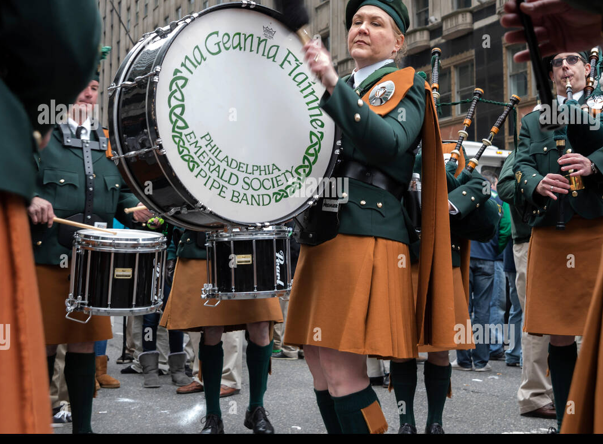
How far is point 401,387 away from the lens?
3884 millimetres

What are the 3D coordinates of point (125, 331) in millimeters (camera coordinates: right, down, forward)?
(-2074, 1294, 8083)

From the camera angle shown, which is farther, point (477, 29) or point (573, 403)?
point (477, 29)

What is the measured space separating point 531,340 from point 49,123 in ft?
14.2

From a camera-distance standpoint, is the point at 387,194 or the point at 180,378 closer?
the point at 387,194

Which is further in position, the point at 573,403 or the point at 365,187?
the point at 365,187

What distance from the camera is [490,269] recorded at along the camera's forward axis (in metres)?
7.88

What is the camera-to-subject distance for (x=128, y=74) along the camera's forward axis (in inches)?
112

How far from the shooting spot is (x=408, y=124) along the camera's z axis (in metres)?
2.80

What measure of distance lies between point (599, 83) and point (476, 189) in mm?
1008

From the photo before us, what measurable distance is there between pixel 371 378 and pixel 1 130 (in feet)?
18.9

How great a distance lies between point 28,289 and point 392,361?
3006 mm

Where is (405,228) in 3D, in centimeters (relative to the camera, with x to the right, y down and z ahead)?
(46, 3, 297)

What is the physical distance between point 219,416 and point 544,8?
337 cm

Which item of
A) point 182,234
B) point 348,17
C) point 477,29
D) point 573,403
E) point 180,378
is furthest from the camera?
point 477,29

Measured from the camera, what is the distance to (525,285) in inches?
233

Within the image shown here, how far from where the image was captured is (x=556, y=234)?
3.67m

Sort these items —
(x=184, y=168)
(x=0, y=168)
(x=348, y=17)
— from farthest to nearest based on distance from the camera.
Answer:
(x=348, y=17)
(x=184, y=168)
(x=0, y=168)

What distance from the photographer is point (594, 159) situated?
3507 millimetres

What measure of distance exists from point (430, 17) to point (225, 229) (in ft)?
73.7

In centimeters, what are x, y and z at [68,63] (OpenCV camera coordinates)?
(-43, -29, 126)

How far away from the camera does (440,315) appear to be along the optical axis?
9.53ft

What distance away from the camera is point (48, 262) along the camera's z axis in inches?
152
